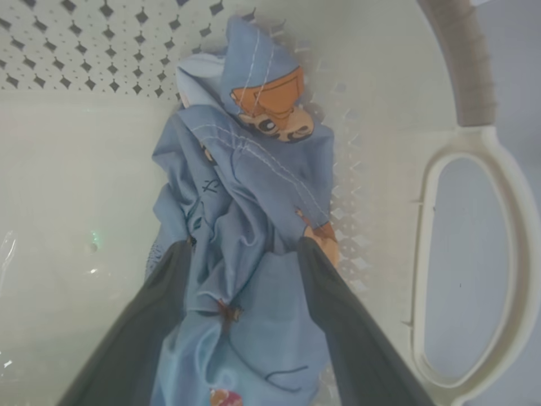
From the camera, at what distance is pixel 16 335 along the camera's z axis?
153 mm

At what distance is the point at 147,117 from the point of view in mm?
179

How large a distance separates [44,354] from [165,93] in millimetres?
185

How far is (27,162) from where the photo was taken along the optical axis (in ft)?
0.495

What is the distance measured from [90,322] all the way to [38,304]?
34 millimetres

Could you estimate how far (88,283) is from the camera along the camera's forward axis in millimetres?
175

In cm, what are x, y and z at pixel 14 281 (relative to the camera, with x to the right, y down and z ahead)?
(-15.8, 4.8, 15.3)

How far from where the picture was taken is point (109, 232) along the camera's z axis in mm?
179

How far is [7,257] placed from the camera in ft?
0.494

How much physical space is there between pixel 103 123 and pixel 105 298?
0.118m

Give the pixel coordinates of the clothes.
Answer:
(253, 169)

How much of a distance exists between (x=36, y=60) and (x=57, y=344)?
172 millimetres

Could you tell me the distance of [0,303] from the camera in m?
0.150

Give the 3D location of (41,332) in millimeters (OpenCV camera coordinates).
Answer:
(-148, 83, 160)

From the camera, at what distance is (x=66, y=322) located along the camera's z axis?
16.8 centimetres
